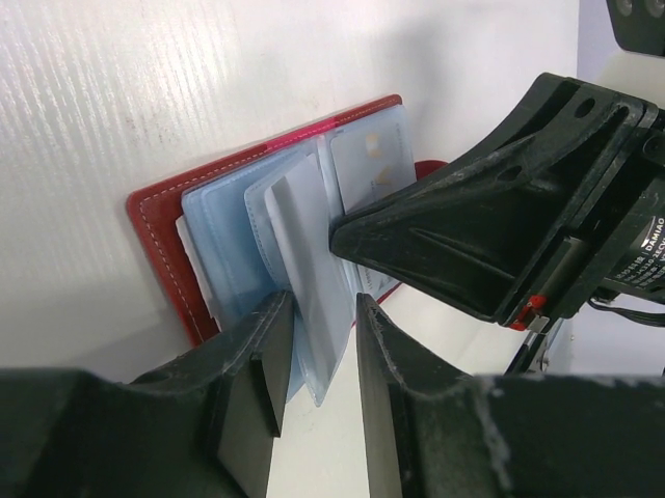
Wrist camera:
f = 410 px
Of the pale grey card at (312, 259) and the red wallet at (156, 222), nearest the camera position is the red wallet.
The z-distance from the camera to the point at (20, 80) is 0.101 metres.
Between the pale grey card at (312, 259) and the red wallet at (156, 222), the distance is 0.062 metres.
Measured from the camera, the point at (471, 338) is 0.348 metres away.
